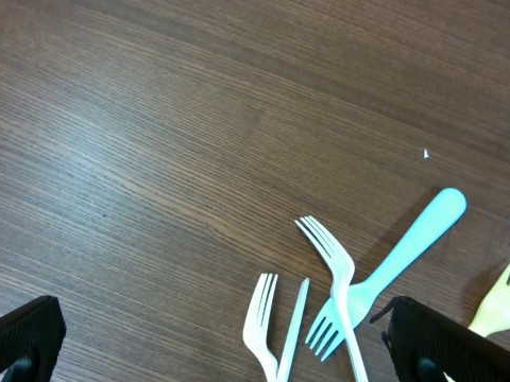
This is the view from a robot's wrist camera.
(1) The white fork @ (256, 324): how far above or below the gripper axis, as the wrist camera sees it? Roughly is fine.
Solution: Down 11cm
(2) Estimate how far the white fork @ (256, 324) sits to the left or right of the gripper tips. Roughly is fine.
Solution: Right 2cm
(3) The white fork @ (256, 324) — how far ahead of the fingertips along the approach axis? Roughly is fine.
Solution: About 9cm
